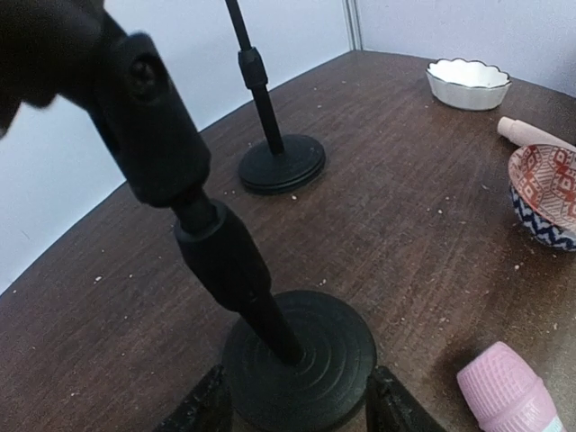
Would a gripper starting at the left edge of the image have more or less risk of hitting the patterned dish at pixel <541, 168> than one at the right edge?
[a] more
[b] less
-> [b]
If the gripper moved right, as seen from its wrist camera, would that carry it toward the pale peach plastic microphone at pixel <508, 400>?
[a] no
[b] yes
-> [b]
